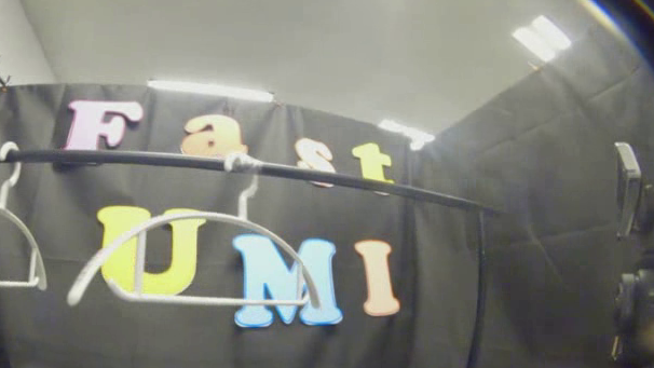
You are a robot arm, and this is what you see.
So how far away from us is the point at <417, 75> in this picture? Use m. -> 3.038 m
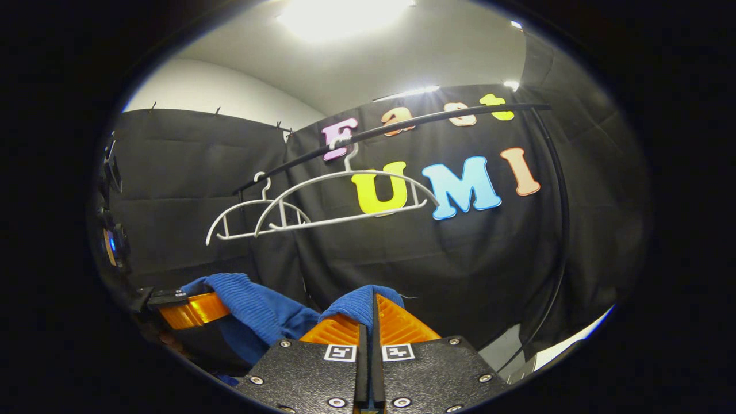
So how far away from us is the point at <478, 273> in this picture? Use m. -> 0.744 m
